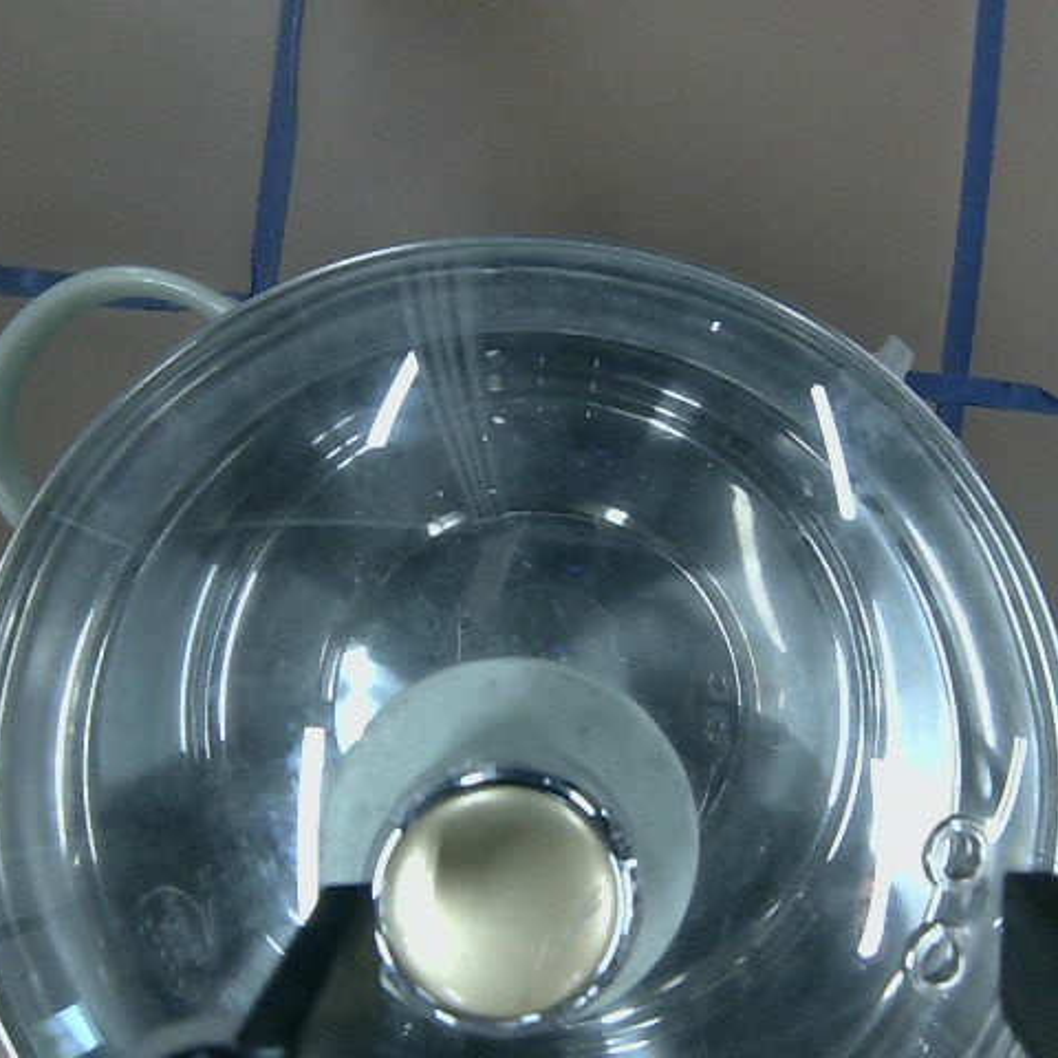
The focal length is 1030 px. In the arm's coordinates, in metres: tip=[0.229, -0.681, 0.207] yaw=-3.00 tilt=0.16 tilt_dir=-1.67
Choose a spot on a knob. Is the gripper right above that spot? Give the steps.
Knob: pixel (503, 891)
Spot straight below the gripper: (668, 857)
Error right in the image ≈ -0.028 m
Error up in the image ≈ 0.001 m
Image right, in the arm's axes = (cos(yaw), sin(yaw)) = (cos(-3.00), sin(-3.00)) = (-0.990, -0.141)
Image up, in the arm's axes = (-sin(yaw), cos(yaw)) = (0.141, -0.990)
Move = error right × image right + error up × image up = -0.028 × (-0.990, -0.141) + 0.001 × (0.141, -0.990) = (0.028, 0.003) m
New position = tip + move = (0.229, -0.681) + (0.028, 0.003) = (0.257, -0.678) m
Length of the move = √(0.028² + 0.003²) = 0.028 m
Lined up (within 0.02 m)? 0.028 ≥ 0.02, so no
